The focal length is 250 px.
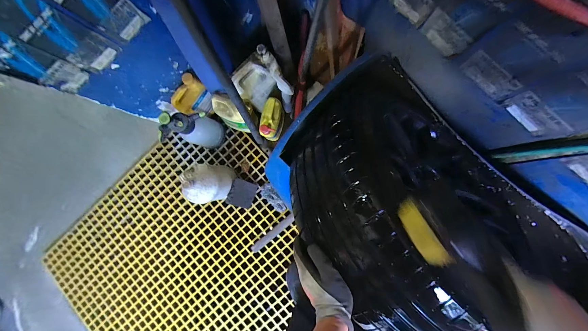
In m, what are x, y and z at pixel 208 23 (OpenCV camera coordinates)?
(-0.224, -0.373, 0.650)

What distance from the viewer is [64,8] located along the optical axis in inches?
21.24

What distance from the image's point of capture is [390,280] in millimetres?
397

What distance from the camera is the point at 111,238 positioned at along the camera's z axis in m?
1.20

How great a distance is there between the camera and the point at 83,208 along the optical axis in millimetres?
1304

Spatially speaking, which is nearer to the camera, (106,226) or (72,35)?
(72,35)

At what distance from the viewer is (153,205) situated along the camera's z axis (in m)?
0.34

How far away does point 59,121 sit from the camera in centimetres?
125.0

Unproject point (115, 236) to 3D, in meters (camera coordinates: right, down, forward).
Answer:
(-0.870, 0.347, 1.203)

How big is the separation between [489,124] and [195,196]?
0.94 meters

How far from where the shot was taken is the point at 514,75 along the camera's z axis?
48.3 centimetres

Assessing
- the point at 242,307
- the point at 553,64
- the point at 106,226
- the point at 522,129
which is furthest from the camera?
the point at 106,226

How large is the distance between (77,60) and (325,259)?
2.581ft

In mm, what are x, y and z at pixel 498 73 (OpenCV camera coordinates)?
(420, -189, 508)

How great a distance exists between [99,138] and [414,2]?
1.51 metres

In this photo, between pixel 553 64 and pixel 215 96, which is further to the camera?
pixel 215 96

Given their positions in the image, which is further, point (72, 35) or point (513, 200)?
point (513, 200)

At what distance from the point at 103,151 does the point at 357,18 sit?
138.2 cm

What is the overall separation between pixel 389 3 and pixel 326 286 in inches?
25.71

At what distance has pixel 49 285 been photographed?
1.26 metres

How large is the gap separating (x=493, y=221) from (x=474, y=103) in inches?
12.07

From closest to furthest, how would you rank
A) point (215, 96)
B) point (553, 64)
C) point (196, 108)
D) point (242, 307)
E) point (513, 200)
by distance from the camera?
point (242, 307) < point (553, 64) < point (513, 200) < point (215, 96) < point (196, 108)

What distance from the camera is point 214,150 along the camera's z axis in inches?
45.80
